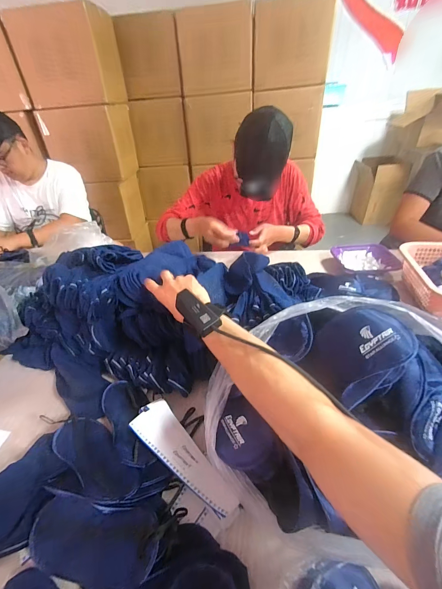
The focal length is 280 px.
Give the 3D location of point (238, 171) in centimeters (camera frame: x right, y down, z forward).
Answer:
(5.1, -38.8, 93.0)

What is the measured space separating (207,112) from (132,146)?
0.626 m

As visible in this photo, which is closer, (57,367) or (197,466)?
(197,466)

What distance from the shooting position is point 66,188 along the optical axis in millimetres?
1512

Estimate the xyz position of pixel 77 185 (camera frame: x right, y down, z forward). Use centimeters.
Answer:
(-80.4, -59.1, 155.6)

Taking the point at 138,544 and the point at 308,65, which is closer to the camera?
the point at 138,544

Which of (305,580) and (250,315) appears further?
(250,315)

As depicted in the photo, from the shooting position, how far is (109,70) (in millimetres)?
1780

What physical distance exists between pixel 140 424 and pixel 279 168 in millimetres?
839

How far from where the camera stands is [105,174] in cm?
202.2

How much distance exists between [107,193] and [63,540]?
7.060ft

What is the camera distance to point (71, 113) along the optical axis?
1.804 m

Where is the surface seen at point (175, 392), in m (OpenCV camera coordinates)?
(-0.093, 0.200, 0.535)

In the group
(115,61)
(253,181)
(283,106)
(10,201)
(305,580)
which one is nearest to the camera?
(305,580)

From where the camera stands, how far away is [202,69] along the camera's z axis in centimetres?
210.8

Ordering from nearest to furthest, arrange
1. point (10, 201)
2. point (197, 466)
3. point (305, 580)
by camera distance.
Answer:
point (305, 580) < point (197, 466) < point (10, 201)

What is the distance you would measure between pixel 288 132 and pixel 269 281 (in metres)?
0.551

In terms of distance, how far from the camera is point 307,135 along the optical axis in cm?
222.1

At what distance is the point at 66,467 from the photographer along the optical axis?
402 millimetres

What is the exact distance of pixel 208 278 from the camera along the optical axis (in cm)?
57.7

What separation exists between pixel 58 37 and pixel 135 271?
184.0 centimetres

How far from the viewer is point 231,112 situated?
87.14 inches

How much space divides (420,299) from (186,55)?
7.413 feet
